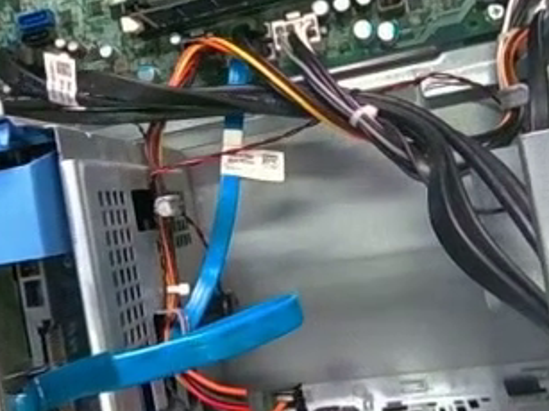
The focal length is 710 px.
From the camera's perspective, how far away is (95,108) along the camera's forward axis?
0.27 meters

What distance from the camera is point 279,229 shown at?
0.34 metres

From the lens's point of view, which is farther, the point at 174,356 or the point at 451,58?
the point at 451,58

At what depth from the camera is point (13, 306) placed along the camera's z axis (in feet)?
0.64

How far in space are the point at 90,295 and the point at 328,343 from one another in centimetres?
16.5

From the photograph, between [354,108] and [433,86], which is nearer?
[354,108]

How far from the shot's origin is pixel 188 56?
0.29 meters

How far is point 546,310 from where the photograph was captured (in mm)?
200

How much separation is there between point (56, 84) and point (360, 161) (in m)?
0.14

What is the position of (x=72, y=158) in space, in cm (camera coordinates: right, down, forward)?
(-6.1, -1.4, 20.8)

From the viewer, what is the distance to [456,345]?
33.2 centimetres

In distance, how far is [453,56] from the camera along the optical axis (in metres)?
0.32

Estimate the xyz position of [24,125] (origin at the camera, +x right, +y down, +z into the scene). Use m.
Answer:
(-0.071, -0.023, 0.193)

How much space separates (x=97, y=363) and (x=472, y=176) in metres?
0.14

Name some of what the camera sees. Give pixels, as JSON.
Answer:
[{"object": "bright blue cable", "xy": [170, 363]}]

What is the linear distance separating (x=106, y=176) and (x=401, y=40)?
0.15m

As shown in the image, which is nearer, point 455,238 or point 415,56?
point 455,238

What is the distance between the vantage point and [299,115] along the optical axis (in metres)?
0.27
